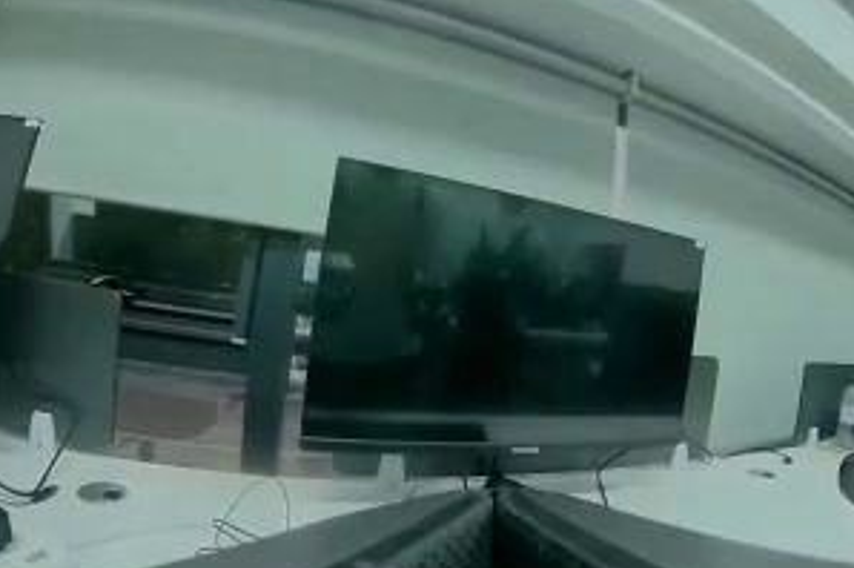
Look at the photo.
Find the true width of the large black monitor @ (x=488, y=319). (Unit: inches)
Roughly 14.0 in.
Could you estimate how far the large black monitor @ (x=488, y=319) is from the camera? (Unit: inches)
Roughly 22.9 in.
